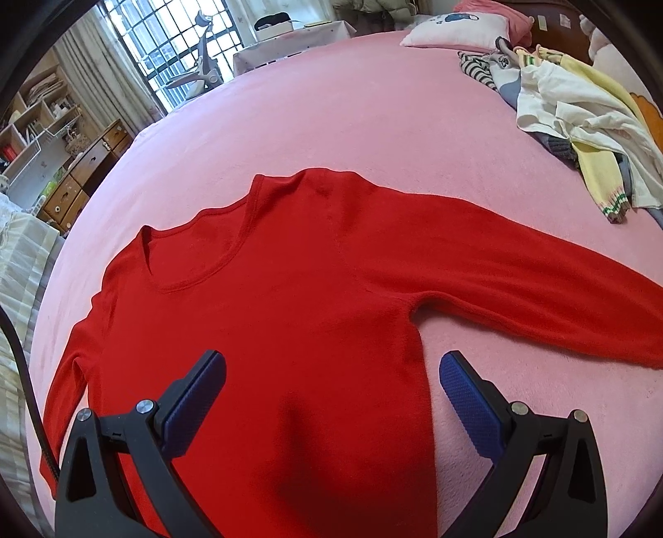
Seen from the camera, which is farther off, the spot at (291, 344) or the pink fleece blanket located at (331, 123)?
the pink fleece blanket located at (331, 123)
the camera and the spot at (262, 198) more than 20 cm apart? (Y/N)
Y
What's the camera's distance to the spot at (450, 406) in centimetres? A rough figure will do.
13 cm
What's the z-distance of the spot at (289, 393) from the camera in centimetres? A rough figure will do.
16 cm
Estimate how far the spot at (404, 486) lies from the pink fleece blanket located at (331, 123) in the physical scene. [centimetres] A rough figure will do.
42 cm
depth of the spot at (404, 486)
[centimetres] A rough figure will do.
11 cm
